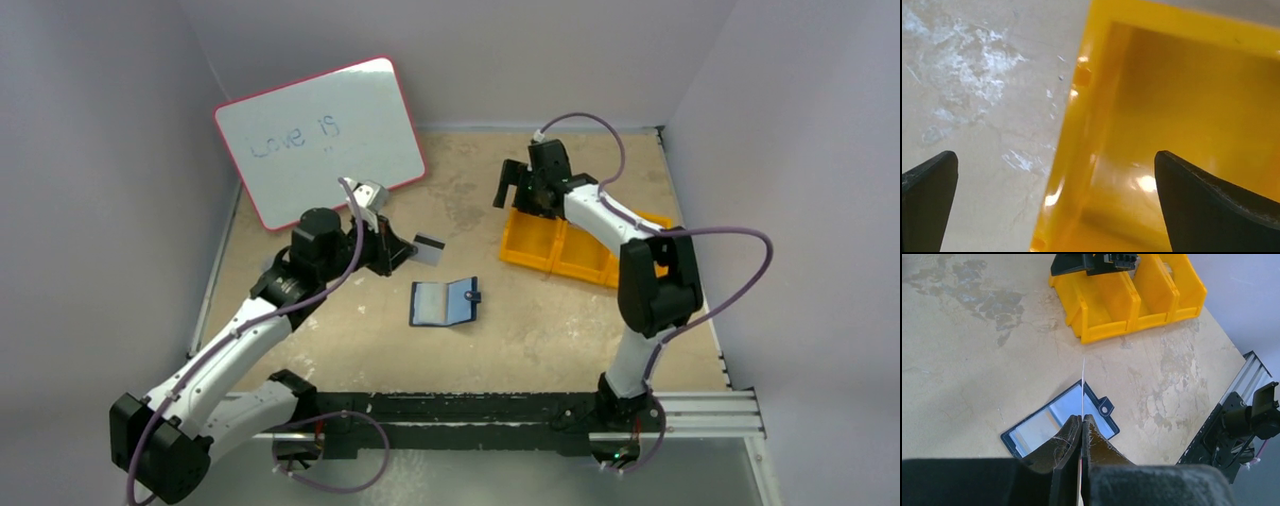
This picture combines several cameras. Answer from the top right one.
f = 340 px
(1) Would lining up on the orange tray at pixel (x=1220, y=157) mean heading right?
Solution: Yes
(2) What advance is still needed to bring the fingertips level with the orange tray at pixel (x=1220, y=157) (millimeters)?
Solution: About 31 mm
